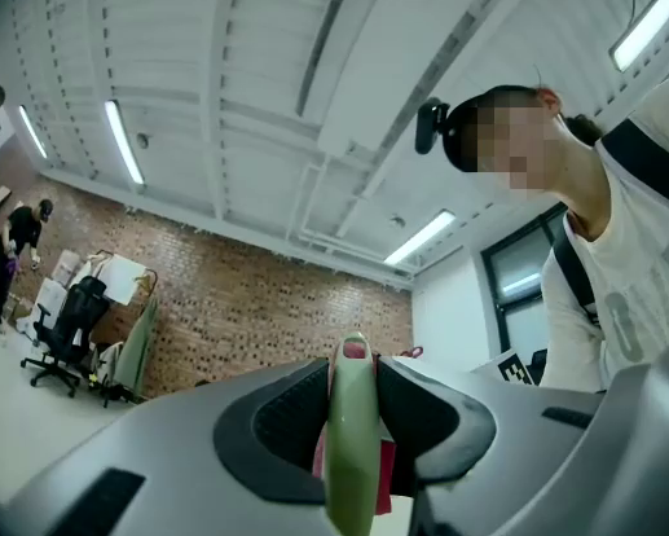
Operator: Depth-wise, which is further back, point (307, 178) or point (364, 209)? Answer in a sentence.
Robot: Point (364, 209) is the farther one.
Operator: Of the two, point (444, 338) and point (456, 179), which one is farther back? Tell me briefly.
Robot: Point (444, 338).
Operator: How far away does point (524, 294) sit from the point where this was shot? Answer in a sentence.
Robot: Point (524, 294) sits about 1.68m away.
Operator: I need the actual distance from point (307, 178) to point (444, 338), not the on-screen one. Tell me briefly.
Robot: Somewhere around 2.75m.
